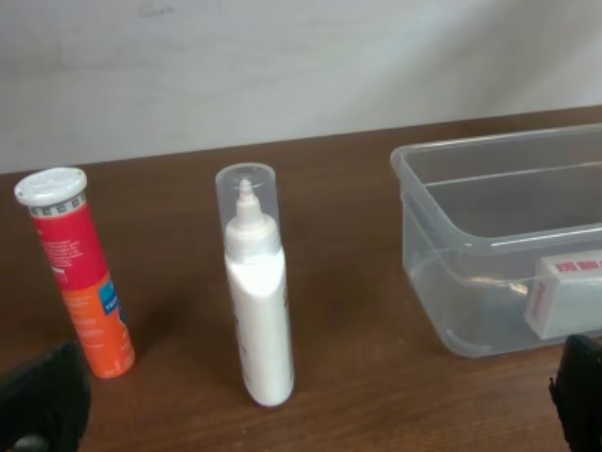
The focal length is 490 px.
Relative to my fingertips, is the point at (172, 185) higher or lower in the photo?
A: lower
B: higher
B
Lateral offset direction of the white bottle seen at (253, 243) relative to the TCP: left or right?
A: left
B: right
A
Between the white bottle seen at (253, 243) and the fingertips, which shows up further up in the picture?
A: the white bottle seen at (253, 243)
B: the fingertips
A
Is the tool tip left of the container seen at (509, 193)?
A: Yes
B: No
A
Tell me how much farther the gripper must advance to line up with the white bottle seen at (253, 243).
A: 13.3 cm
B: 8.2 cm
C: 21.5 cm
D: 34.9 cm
A
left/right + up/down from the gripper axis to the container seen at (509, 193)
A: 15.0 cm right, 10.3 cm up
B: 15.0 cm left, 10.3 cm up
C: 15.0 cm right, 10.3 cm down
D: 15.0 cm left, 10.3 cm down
C
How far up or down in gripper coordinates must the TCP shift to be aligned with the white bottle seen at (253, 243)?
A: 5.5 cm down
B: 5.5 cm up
A
